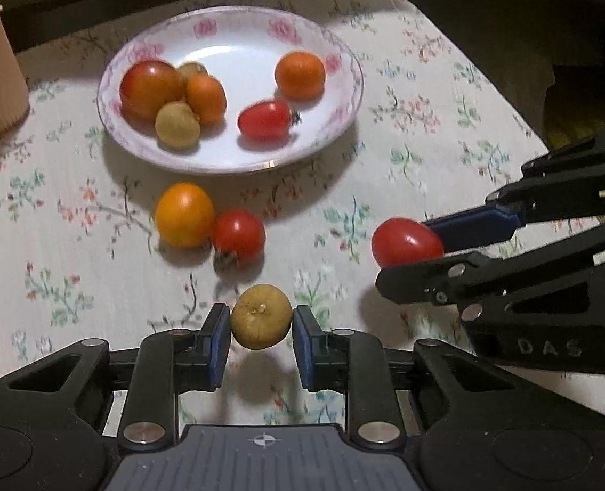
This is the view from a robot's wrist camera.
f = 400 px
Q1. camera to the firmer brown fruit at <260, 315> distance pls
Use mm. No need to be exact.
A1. 145 millimetres

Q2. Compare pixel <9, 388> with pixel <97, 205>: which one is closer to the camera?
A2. pixel <9, 388>

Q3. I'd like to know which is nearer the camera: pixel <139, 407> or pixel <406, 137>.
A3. pixel <139, 407>

